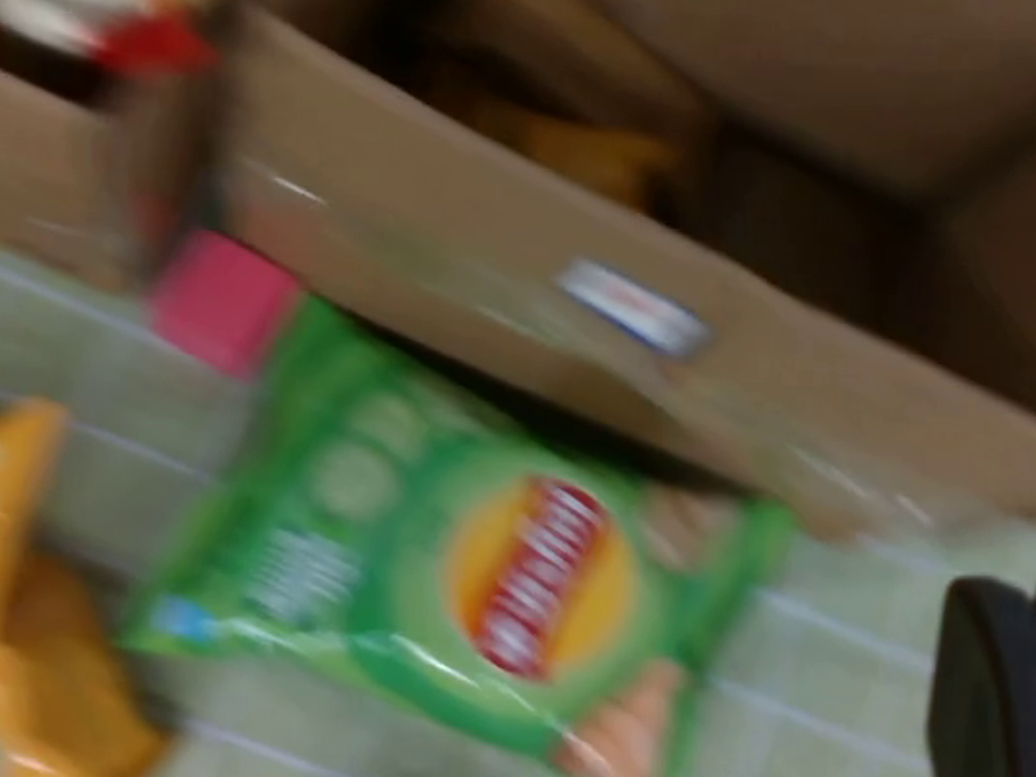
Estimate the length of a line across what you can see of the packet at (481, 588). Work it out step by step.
True size ~ 17.9 cm
Edges: (232, 477), (698, 686)
Size in the image = sqrt((698 - 232)**2 + (686 - 477)**2) = 511 px
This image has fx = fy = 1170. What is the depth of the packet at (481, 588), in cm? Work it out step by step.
Distance = focal length * true size / size in the image = 1170 * 17.9 / 511 = 41.0 cm
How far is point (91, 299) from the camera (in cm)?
44.5
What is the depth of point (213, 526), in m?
0.400
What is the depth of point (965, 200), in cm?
51.0
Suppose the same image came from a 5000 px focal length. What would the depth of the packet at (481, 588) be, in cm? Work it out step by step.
Distance = focal length * true size / size in the image = 5000 * 17.9 / 511 = 175.1 cm
